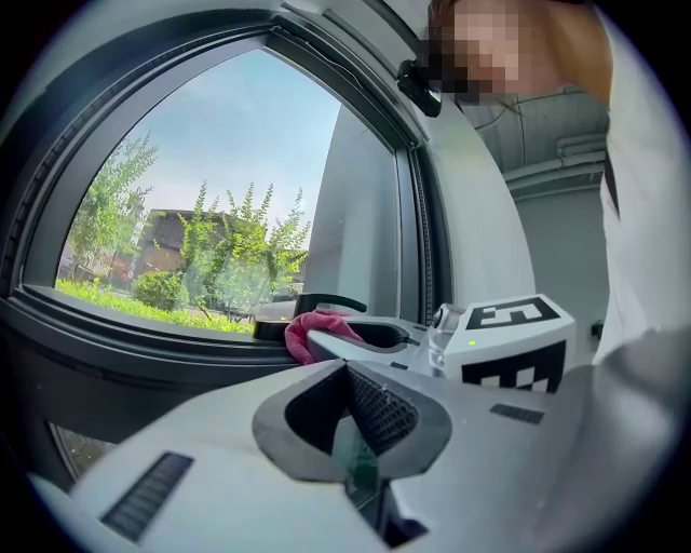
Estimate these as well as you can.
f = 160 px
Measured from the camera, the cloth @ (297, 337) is 15.5 cm away.
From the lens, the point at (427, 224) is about 44.7 cm away.
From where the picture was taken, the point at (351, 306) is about 25.7 cm away.
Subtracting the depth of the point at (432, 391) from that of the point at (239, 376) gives 3.9 cm.
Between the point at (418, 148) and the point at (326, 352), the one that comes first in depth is the point at (326, 352).
